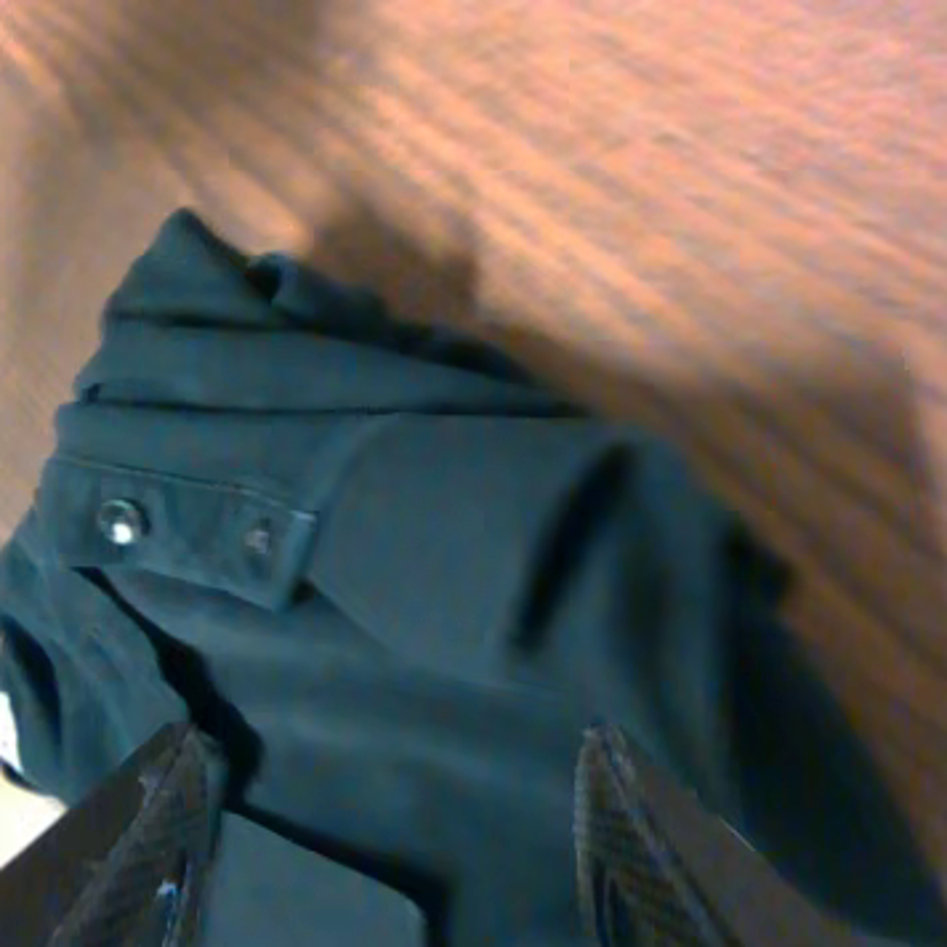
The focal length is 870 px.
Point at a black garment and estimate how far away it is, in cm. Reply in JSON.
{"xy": [432, 573], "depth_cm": 17.0}
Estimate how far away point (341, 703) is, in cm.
19.4
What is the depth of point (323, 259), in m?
0.269
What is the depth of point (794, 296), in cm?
21.2
